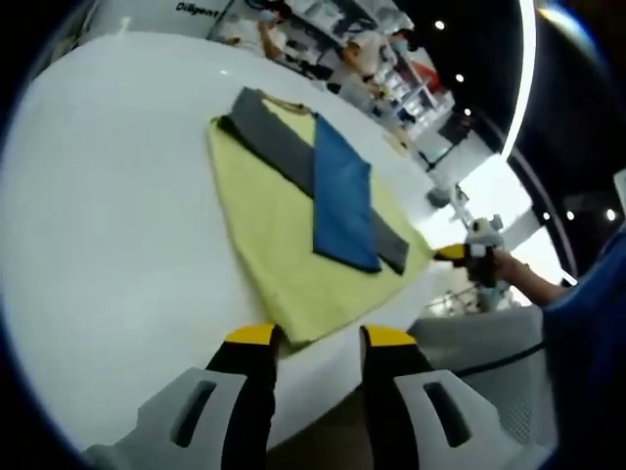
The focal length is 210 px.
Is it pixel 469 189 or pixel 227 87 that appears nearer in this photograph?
pixel 227 87

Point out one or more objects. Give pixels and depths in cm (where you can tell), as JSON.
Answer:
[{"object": "round white table", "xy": [108, 225]}, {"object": "pale yellow rectangular cloth template", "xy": [284, 245], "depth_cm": 17.0}]

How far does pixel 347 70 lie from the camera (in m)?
1.187

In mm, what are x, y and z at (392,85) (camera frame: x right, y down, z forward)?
(1193, -2376, 2533)

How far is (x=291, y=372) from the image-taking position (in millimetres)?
112

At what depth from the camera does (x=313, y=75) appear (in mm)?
1921

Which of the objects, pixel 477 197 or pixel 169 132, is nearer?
pixel 169 132

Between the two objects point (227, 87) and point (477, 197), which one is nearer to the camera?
point (227, 87)

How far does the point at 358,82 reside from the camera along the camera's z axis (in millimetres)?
1223

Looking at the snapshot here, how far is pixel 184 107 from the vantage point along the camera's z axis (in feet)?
0.622

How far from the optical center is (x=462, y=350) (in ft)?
0.488

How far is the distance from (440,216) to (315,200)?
78.9 centimetres

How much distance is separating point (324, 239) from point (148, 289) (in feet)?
0.520

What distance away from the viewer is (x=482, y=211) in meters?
3.971

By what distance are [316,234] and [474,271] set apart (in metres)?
0.375

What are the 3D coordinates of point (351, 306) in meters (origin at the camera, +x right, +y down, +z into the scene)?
(0.030, 0.064, 0.177)

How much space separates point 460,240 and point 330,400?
105.9cm

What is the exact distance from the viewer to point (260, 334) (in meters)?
0.094
